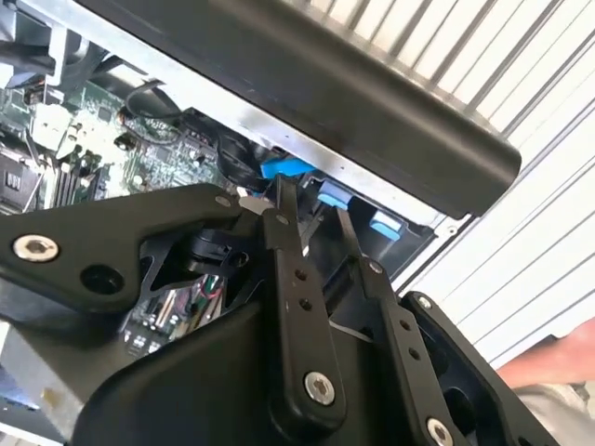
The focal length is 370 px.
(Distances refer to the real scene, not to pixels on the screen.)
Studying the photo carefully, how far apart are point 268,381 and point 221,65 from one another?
124mm

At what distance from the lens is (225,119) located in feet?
0.525

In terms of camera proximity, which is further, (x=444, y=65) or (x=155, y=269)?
(x=444, y=65)

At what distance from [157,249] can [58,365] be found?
0.034 m

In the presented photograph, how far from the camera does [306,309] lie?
0.084 meters

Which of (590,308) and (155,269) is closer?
(155,269)

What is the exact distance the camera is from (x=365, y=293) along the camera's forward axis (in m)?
0.107

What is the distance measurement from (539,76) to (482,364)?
0.271m

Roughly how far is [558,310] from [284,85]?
1.369 feet

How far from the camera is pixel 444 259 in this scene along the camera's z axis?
38.4cm

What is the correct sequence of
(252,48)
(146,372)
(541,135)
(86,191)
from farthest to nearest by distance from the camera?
(86,191) > (541,135) > (252,48) > (146,372)

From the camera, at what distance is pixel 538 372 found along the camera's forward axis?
1.780 feet

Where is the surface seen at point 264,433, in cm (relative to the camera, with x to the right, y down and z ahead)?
(-0.5, 3.6, 6.1)

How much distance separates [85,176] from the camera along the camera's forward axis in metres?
0.353

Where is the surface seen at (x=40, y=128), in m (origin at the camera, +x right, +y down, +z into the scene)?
(-0.243, -0.088, 0.346)

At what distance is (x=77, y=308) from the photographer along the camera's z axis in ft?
0.203

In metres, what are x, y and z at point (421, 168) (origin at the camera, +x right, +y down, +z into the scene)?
(0.055, -0.023, 0.161)

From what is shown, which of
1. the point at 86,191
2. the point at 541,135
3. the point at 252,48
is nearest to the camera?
the point at 252,48

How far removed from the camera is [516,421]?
82 millimetres

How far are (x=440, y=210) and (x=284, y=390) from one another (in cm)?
13.2

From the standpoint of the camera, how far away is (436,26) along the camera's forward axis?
0.870 ft

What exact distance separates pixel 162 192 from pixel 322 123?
80 mm

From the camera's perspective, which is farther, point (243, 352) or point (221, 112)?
point (221, 112)
